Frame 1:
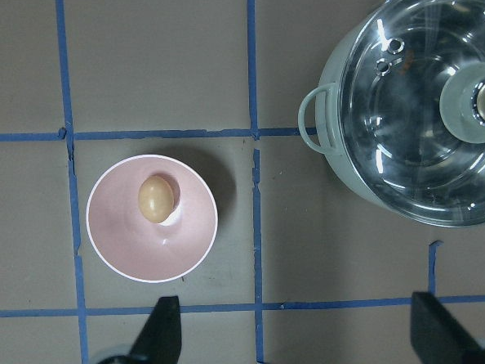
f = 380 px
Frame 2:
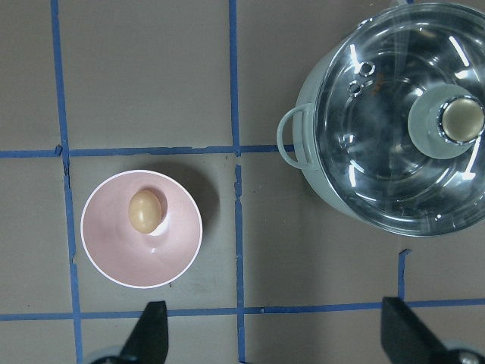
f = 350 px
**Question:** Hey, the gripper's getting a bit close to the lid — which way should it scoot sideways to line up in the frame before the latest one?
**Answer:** Right

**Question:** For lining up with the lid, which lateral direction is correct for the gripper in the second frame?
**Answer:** Right

